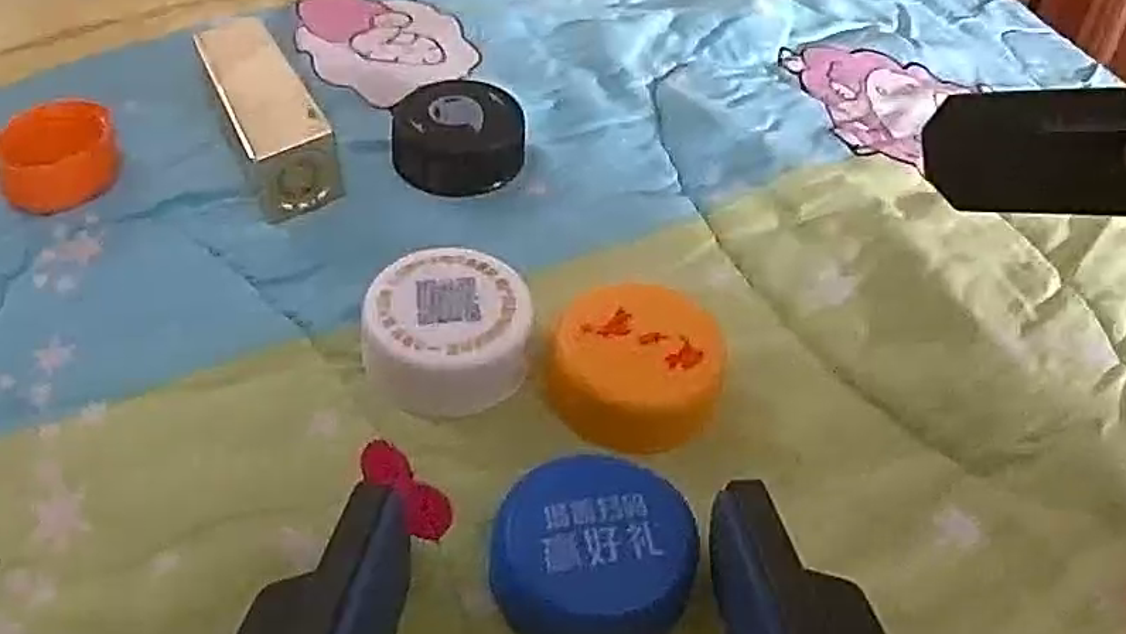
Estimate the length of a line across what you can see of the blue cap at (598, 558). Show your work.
Physical size ≈ 2.9 cm
Edges: (490, 558), (698, 558)
Size in pixels = 698 - 490 = 208 px
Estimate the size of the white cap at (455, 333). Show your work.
Physical size ≈ 2.8 cm
Edges: (361, 333), (532, 333)
Size in pixels = 532 - 361 = 171 px
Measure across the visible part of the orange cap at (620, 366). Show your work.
Physical size ≈ 2.9 cm
Edges: (548, 357), (723, 379)
Size in pixels = √((723 - 548)² + (379 - 357)²) = 176 px
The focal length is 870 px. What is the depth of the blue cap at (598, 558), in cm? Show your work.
Distance from the camera = focal length × physical size / size in pixels = 870 × 2.9 / 208 = 12.1 cm
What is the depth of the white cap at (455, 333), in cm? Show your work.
Distance from the camera = focal length × physical size / size in pixels = 870 × 2.8 / 171 = 14.2 cm
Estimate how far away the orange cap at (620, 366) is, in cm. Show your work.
Distance from the camera = focal length × physical size / size in pixels = 870 × 2.9 / 176 = 14.3 cm
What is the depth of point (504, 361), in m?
0.14
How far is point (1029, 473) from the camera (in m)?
0.14
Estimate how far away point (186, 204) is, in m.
0.17
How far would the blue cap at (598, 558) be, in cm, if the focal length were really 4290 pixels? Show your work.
Distance from the camera = focal length × physical size / size in pixels = 4290 × 2.9 / 208 = 59.8 cm
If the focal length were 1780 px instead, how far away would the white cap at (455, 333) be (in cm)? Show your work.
Distance from the camera = focal length × physical size / size in pixels = 1780 × 2.8 / 171 = 29.1 cm
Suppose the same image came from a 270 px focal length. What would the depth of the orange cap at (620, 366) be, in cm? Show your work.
Distance from the camera = focal length × physical size / size in pixels = 270 × 2.9 / 176 = 4.4 cm
